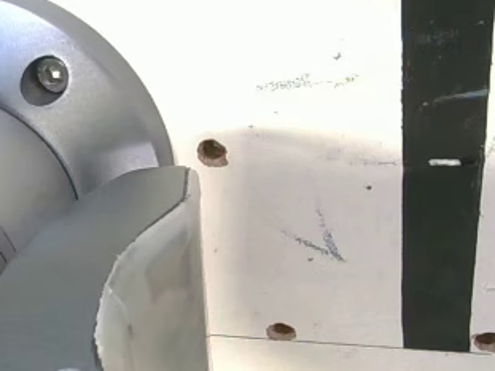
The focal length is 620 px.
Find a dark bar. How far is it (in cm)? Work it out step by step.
Location: (449, 89)
Opposite edges: (401, 100), (487, 100)
Apparent span = 487 - 401 = 86 px
Real span ≈ 2.0 cm
Distance = focal length * real span / apparent span = 620 * 2.0 / 86 = 14.4 cm
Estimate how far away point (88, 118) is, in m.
0.167
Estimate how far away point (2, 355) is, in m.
0.080
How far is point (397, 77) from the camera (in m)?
0.154
